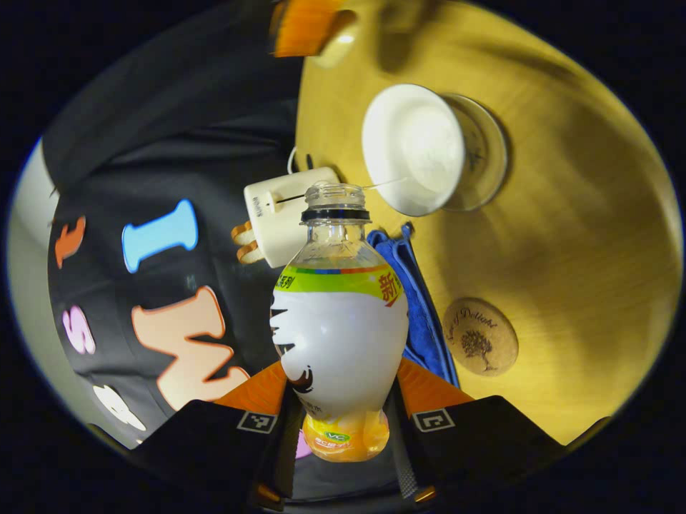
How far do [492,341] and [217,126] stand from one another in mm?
1179

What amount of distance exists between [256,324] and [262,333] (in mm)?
32

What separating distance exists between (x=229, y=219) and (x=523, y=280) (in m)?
0.717

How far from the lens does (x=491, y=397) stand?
55 millimetres

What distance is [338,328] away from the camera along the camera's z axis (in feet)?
0.223

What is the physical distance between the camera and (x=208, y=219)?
0.627m

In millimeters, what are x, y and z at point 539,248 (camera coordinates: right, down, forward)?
(136, -8, 115)

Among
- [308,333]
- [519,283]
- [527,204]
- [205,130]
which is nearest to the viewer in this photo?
[308,333]

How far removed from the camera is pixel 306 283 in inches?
2.88

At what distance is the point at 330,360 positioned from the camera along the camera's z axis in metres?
0.067

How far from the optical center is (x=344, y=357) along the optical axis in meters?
0.067

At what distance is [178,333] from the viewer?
1.607 feet

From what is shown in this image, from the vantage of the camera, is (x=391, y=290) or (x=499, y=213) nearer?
(x=391, y=290)

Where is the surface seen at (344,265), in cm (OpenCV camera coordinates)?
(0.1, 0.3, 8.0)

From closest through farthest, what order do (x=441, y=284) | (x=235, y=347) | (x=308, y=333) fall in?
(x=308, y=333), (x=441, y=284), (x=235, y=347)

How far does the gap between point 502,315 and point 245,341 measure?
59.7 centimetres

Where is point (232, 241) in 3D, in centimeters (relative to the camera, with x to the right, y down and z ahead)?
(-33.2, -5.3, 63.2)

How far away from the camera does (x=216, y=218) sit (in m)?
0.631

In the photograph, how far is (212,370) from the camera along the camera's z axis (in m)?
0.483

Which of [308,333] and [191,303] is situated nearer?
[308,333]

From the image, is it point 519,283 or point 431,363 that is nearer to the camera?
point 519,283

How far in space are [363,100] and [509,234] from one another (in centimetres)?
26.9

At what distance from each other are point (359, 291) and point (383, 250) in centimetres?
22.5
